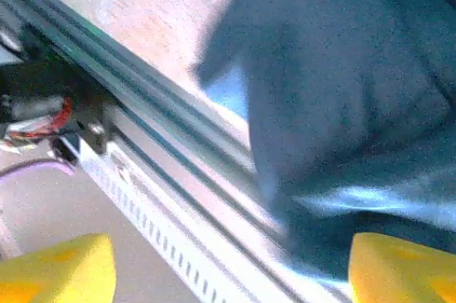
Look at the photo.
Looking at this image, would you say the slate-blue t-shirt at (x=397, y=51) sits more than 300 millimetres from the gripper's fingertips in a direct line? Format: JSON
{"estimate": false}
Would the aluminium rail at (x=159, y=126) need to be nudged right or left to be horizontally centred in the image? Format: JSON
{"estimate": "right"}
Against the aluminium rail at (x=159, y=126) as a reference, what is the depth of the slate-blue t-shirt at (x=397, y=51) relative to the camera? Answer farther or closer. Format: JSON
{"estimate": "closer"}
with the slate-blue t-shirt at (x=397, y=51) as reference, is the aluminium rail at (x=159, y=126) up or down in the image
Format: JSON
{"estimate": "down"}
